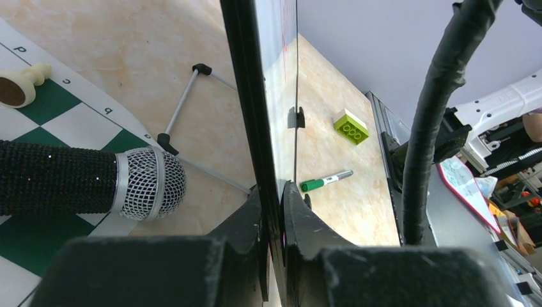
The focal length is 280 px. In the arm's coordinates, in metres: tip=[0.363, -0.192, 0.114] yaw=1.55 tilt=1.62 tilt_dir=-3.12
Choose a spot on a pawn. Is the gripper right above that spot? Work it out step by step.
Pawn: at (17, 82)
Going straight down, the gripper lands at: (196, 255)
Error right in the picture ≈ -0.150 m
Error up in the picture ≈ 0.064 m
Picture right, in the arm's axes = (cos(yaw), sin(yaw)) = (cos(1.55), sin(1.55)) = (0.021, 1.000)
Picture up, in the arm's axes = (-sin(yaw), cos(yaw)) = (-1.000, 0.021)
Move = error right × picture right + error up × picture up = -0.150 × (0.021, 1.000) + 0.064 × (-1.000, 0.021) = (-0.067, -0.149) m
Goal = tip + move = (0.363, -0.192) + (-0.067, -0.149) = (0.296, -0.341) m
Distance to move = √((-0.067)² + (-0.149)²) = 0.163 m
Lined up (within 0.02 m)? 0.163 ≥ 0.02, so no
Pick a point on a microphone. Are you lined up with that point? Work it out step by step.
Microphone: at (59, 180)
Going straight down, the gripper lands at: (196, 255)
Error right in the picture ≈ -0.097 m
Error up in the picture ≈ 0.000 m
Picture right, in the arm's axes = (cos(yaw), sin(yaw)) = (cos(1.55), sin(1.55)) = (0.021, 1.000)
Picture up, in the arm's axes = (-sin(yaw), cos(yaw)) = (-1.000, 0.021)
Move = error right × picture right + error up × picture up = -0.097 × (0.021, 1.000) + 0.000 × (-1.000, 0.021) = (-0.002, -0.097) m
Goal = tip + move = (0.363, -0.192) + (-0.002, -0.097) = (0.361, -0.289) m
Distance to move = √((-0.002)² + (-0.097)²) = 0.097 m
Lined up (within 0.02 m)? 0.097 ≥ 0.02, so no
